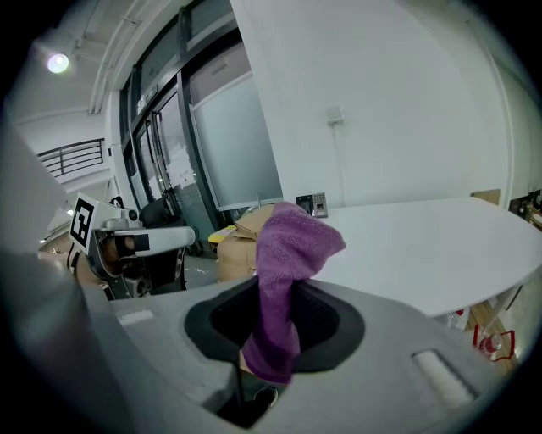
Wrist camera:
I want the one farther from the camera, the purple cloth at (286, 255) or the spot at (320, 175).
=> the spot at (320, 175)
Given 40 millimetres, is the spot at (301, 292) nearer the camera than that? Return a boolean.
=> false
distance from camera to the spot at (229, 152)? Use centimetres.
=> 117.5 centimetres
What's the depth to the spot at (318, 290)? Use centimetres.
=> 7.4 centimetres
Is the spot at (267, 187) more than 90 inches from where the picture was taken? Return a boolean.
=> false
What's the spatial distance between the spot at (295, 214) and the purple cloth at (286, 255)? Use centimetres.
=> 3.4 centimetres
